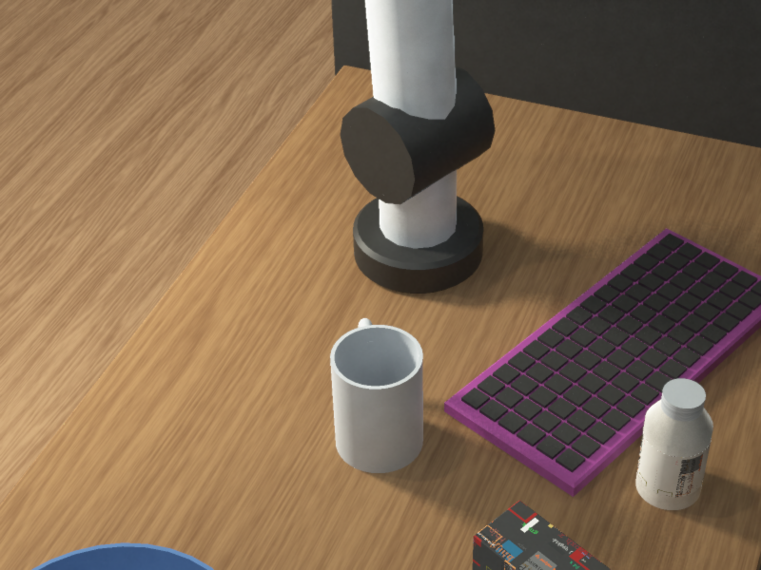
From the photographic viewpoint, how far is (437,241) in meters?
1.208

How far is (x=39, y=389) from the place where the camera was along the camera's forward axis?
2.145m

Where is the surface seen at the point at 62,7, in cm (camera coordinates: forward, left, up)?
(304.5, 70.1, 61.3)

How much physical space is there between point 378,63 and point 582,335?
11.03 inches

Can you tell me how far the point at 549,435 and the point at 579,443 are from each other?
2.4 centimetres

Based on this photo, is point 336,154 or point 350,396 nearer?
point 350,396

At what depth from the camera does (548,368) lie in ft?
3.665

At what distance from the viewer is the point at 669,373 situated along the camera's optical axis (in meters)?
1.109

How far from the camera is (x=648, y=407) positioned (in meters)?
1.086

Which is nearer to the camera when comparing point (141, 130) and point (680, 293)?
point (680, 293)

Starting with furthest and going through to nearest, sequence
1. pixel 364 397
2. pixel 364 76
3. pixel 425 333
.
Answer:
pixel 364 76 → pixel 425 333 → pixel 364 397

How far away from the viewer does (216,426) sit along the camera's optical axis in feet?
3.609

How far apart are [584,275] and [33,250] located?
141.5 cm

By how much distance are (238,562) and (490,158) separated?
53.6 centimetres

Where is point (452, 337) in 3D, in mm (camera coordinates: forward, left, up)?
(1171, -61, -45)

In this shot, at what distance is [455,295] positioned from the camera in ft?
3.976

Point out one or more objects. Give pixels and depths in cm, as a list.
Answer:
- bottle (674,446): 98.1 cm

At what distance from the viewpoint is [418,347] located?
1031 mm
